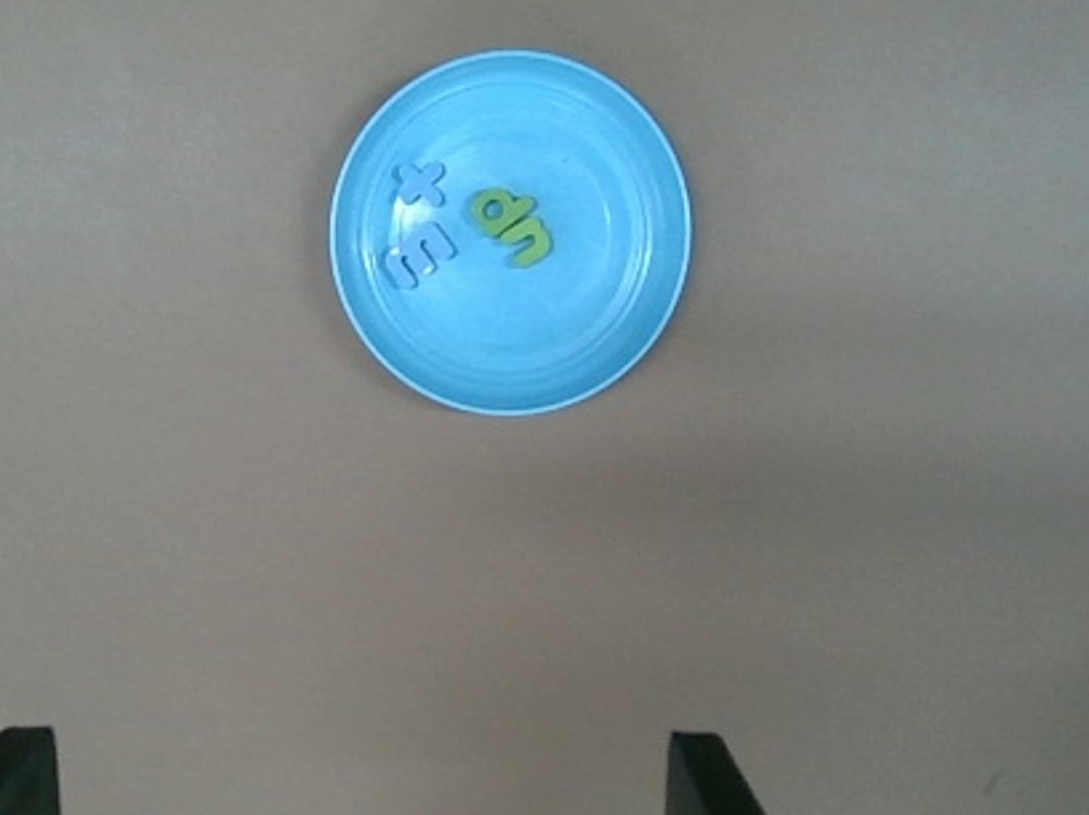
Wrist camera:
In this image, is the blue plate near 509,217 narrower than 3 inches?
No

